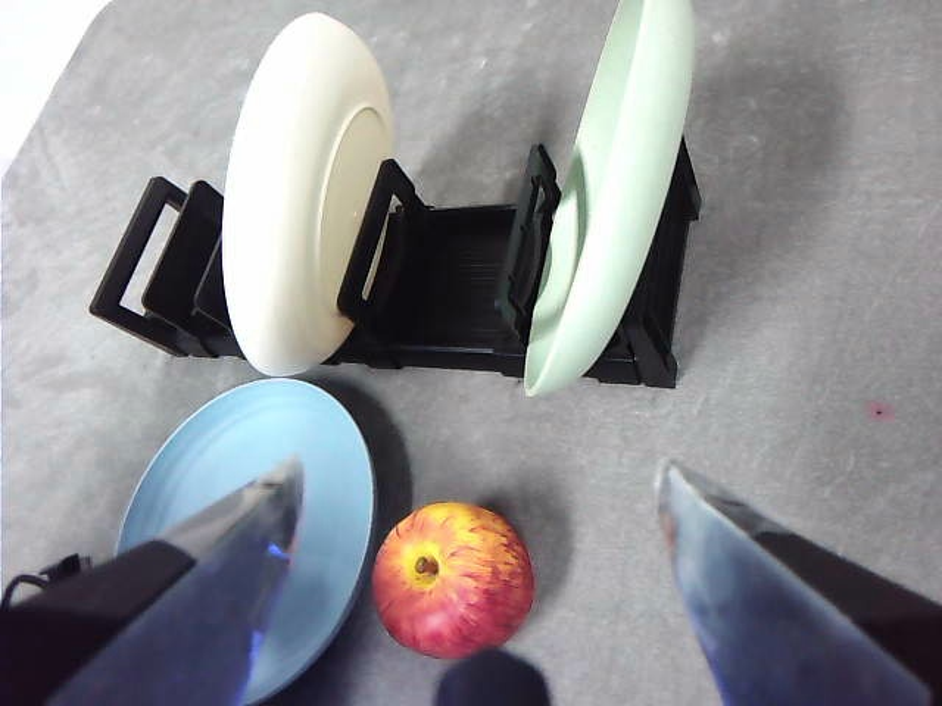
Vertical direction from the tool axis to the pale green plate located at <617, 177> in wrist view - up
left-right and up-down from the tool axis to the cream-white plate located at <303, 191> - 8.1 centimeters to the left and 3.0 centimeters up
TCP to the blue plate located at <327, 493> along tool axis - 23.6 centimeters
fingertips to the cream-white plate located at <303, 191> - 21.3 centimeters
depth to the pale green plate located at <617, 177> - 21.4 centimeters
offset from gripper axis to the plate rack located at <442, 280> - 2.6 centimeters to the left and 4.5 centimeters down
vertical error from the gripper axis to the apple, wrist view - 12.7 centimeters down
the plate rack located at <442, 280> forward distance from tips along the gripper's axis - 31.8 centimeters
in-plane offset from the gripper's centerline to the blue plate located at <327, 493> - 9.5 centimeters to the left and 15.9 centimeters down
